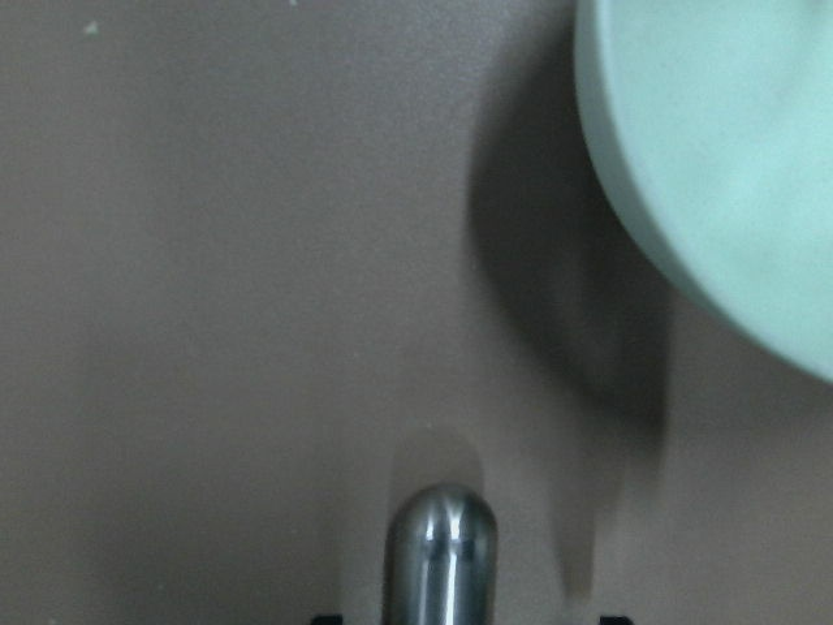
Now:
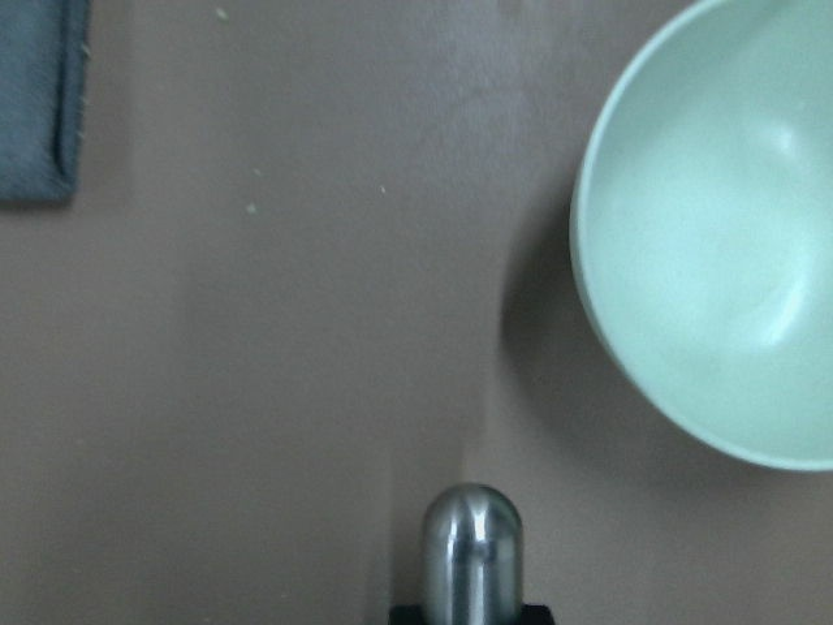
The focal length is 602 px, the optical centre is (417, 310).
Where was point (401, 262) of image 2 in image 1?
out of view
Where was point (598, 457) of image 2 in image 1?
[497, 285]
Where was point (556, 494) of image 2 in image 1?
[416, 356]
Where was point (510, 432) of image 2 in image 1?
[326, 241]
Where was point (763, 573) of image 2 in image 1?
[778, 478]
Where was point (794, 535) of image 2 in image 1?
out of view
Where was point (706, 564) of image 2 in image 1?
[683, 468]
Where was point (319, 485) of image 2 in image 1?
out of view
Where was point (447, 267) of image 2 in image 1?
out of view
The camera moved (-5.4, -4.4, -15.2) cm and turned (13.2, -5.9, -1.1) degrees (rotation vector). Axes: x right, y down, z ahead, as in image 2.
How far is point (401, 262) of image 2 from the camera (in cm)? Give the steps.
Match in image 1: out of view, so can't triangulate
Estimated depth ≈ 31.4 cm
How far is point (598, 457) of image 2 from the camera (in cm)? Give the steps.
Match in image 1: (497, 285)
Lens distortion: small
Without the rotation = (497, 285) rotated by (-13.2, 5.9, 1.1) degrees = (563, 428)
Parallax in x = 563 - 598 = -35 px
Pixels from centre = 563 - 417 = 146 px
Depth = (focal length * move right - pixels from centre * move ahead) / parallax = (602 * (-5.4) - 146 * (-15.2)) / (-35) = (-3250.8 - (-2219.2)) / (-35) = -1031.6 / (-35) = 29.5 cm
